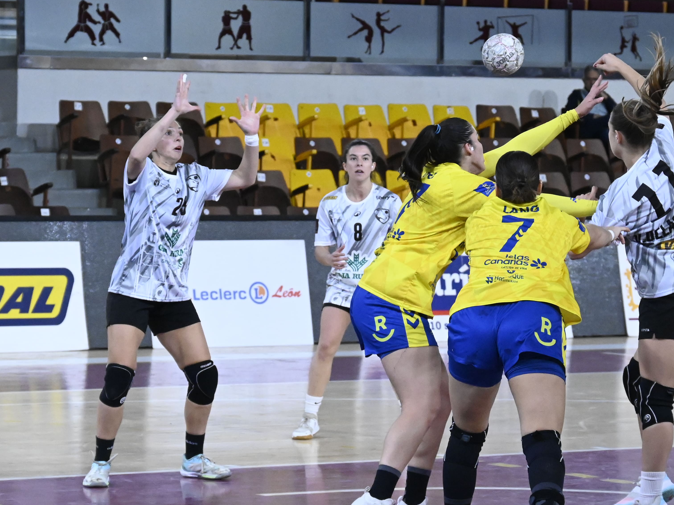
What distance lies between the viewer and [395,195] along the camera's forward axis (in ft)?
38.5

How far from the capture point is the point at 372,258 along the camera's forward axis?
1167 centimetres

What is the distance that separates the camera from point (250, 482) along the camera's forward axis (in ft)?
31.4

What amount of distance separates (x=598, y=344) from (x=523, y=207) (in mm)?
12401

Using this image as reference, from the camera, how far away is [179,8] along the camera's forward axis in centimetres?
2294

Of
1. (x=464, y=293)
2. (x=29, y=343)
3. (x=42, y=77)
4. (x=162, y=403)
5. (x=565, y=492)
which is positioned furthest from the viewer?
(x=42, y=77)

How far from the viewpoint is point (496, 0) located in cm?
2536

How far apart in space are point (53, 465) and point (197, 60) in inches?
526

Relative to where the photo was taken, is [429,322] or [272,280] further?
[272,280]

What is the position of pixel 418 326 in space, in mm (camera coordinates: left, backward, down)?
(-382, -7556, 349)

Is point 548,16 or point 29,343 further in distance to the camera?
point 548,16

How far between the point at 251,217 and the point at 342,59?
19.1 ft

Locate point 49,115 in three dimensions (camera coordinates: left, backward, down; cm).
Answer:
(394, -2254, -190)

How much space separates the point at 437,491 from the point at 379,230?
9.44 feet

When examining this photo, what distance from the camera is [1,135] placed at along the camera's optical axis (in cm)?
2236

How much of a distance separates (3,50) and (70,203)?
116 inches

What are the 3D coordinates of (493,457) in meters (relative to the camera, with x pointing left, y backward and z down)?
(-1.02, -10.47, 1.33)

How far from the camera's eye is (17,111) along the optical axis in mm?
22346

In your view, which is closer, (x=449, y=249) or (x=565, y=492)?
(x=449, y=249)

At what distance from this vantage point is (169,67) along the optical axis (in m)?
22.8

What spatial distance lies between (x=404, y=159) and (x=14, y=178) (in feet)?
44.4

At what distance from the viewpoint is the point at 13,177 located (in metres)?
20.2

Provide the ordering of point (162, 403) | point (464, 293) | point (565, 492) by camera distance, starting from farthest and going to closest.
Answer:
point (162, 403)
point (565, 492)
point (464, 293)
